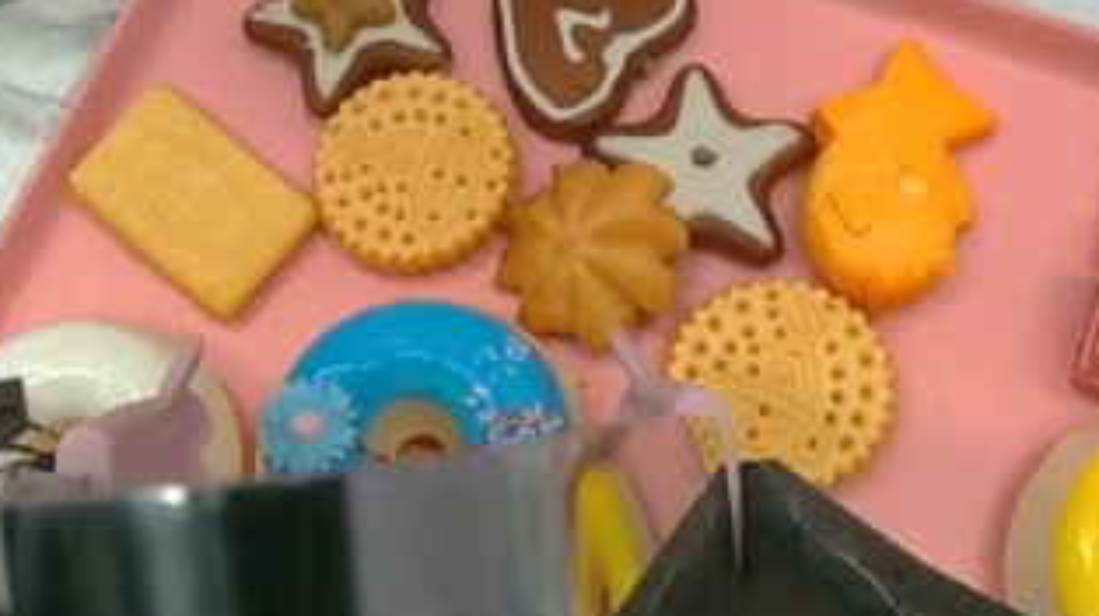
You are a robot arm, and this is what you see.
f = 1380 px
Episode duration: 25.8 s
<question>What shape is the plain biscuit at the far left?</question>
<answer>It is a rectangle.</answer>
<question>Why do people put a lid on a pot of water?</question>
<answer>A lid traps heat so the water boils sooner.</answer>
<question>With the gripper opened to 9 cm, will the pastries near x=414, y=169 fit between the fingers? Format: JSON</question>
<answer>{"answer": true}</answer>
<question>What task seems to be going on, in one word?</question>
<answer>Grasping</answer>
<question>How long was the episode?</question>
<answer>The episode lasted 25.8 seconds.</answer>
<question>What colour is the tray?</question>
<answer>Pink</answer>
